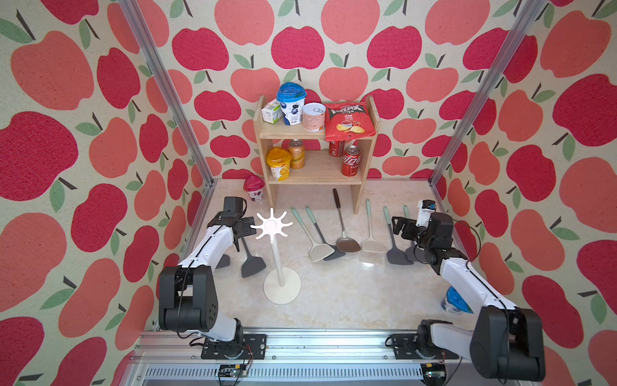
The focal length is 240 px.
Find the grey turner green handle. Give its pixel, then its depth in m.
(396, 257), 0.925 m
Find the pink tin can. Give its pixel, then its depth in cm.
(313, 113), 74.5 cm
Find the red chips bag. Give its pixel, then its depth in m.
(343, 122), 0.760 m
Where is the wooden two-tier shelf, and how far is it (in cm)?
(320, 167), 98.8 cm
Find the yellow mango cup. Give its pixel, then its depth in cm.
(279, 158), 86.6 cm
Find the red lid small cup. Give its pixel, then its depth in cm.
(254, 184), 108.6 cm
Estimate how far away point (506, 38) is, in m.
0.776
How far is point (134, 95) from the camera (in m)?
0.735
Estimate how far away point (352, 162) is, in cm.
88.5
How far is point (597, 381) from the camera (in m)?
0.557
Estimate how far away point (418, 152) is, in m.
1.152
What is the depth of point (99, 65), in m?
0.604
